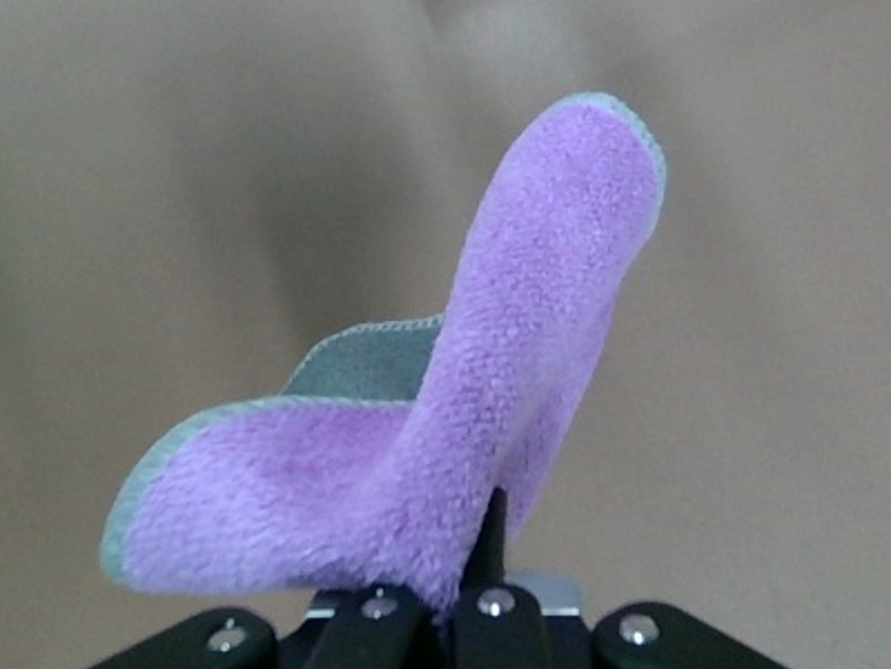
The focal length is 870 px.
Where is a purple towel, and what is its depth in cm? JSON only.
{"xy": [350, 480], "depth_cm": 14.6}
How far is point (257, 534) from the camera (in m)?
0.139
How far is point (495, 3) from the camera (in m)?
0.595
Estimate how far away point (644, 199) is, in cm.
17.8
